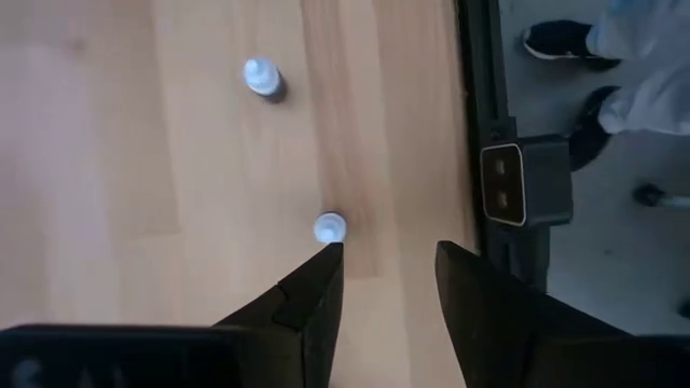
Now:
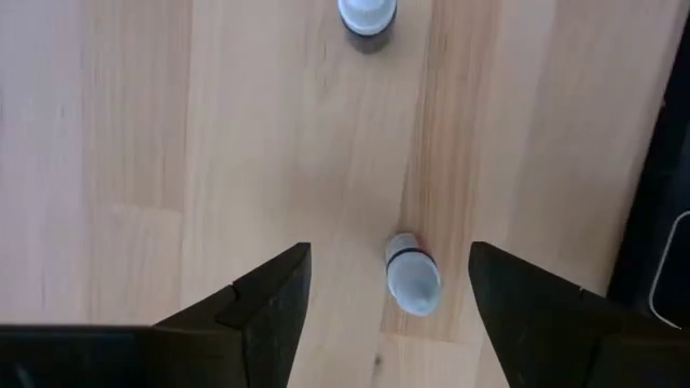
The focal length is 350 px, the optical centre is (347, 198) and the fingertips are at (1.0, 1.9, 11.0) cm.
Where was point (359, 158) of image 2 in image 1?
[287, 170]
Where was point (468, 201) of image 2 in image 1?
[363, 183]
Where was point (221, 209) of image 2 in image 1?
[205, 222]
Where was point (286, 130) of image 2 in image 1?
[237, 162]
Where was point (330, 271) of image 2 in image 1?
[285, 247]
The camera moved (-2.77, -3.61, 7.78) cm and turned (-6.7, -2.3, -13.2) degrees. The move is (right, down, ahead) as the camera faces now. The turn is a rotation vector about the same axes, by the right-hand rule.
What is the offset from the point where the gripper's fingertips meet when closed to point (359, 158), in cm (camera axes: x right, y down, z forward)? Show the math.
In image 1: (287, 170)
Lens distortion: small
With the camera's turn undone = (287, 170) rotated by (6.7, 2.3, 13.2) degrees = (313, 117)
Disparity in x = 313 − 359 = -46 px
Pixels from centre = 313 − 347 = -34 px
Depth = (focal length × move right − pixels from centre × move ahead) ÷ disparity = (350 × (-2.77) − (-34) × 7.78) ÷ (-46) = (-969.5 − (-264.52)) ÷ (-46) = -704.98 ÷ (-46) = 15.3 cm
Right of the camera = (x − centre x) × depth ÷ focal length = (359 − 347) × 15.3 ÷ 350 = 0.5 cm
Down from the camera = (y − centre y) × depth ÷ focal length = (158 − 198) × 15.3 ÷ 350 = -1.7 cm
Offset = (right, down, depth) − fingertips = (0.5, -1.7, 15.3) − (1.0, 1.9, 11.0) = (-0.5, -3.6, 4.3) cm
If I closed now, would that point be between the fingertips? no
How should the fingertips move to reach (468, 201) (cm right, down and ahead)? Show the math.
In image 1: (363, 183)
Lens distortion: small
With the camera's turn undone = (363, 183) rotated by (6.7, 2.3, 13.2) degrees = (385, 148)
Disparity in x = 385 − 468 = -83 px
Pixels from centre = 385 − 347 = 38 px
Depth = (focal length × move right − pixels from centre × move ahead) ÷ disparity = (350 × (-2.77) − 38 × 7.78) ÷ (-83) = (-969.5 − 295.64) ÷ (-83) = -1265.14 ÷ (-83) = 15.2 cm
Right of the camera = (x − centre x) × depth ÷ focal length = (468 − 347) × 15.2 ÷ 350 = 5.3 cm
Down from the camera = (y − centre y) × depth ÷ focal length = (201 − 198) × 15.2 ÷ 350 = 0.1 cm
Offset = (right, down, depth) − fingertips = (5.3, 0.1, 15.2) − (1.0, 1.9, 11.0) = (4.3, -1.8, 4.2) cm
If I closed now, would that point be between the fingertips? no
